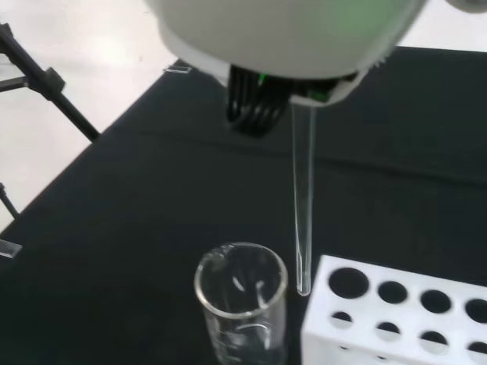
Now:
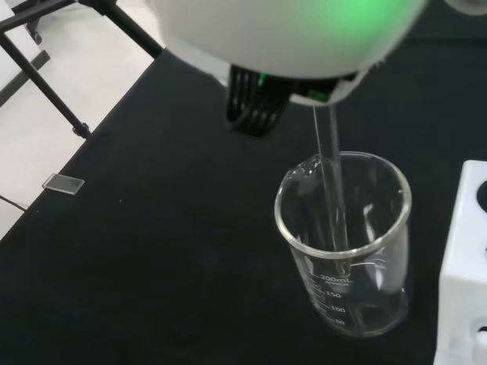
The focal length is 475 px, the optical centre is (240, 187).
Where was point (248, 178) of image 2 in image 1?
[170, 253]
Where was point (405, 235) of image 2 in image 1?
[282, 304]
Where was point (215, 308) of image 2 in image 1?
[137, 360]
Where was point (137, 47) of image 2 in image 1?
[57, 110]
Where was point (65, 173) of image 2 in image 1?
[3, 238]
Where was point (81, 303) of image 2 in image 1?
[17, 355]
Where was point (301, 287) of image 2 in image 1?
[208, 343]
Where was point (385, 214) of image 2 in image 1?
[270, 288]
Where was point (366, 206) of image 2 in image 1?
[257, 282]
